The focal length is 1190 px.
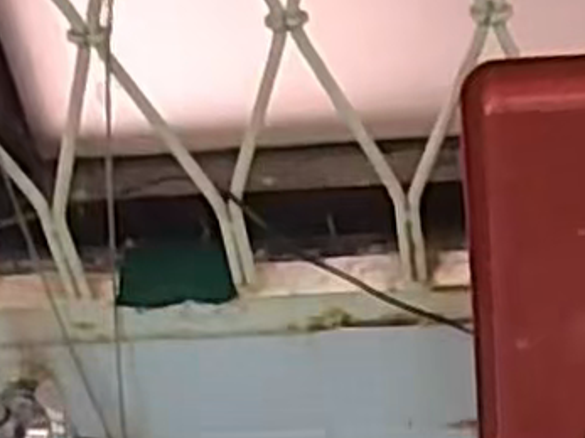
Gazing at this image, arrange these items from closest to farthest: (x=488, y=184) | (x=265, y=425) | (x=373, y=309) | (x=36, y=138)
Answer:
1. (x=488, y=184)
2. (x=373, y=309)
3. (x=36, y=138)
4. (x=265, y=425)

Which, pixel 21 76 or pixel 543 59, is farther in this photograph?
pixel 21 76

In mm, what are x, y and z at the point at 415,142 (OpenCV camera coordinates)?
(75, -47, 729)

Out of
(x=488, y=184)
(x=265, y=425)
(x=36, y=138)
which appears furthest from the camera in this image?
(x=265, y=425)

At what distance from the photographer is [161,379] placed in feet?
3.114

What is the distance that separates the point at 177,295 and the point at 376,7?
0.886 ft

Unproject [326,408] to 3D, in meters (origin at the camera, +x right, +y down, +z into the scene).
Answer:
(0.026, 0.148, 0.929)

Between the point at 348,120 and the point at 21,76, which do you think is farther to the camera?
the point at 21,76

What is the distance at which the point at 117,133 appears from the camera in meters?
0.726

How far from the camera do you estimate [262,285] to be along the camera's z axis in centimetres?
79.2

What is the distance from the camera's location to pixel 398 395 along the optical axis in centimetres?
86.6

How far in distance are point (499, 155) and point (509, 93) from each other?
0.112 ft

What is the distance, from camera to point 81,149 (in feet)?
2.419

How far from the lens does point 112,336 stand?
817 mm

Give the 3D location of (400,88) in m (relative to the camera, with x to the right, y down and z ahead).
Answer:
(0.083, -0.101, 0.926)

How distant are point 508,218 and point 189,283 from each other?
9.37 inches

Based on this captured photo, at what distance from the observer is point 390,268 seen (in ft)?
2.579

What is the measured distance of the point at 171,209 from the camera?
832mm

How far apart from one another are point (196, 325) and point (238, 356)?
0.127 metres

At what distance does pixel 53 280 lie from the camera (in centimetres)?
79.5

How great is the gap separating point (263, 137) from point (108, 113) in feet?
0.299

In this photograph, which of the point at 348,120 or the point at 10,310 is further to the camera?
the point at 10,310

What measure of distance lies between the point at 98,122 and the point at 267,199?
15.0cm
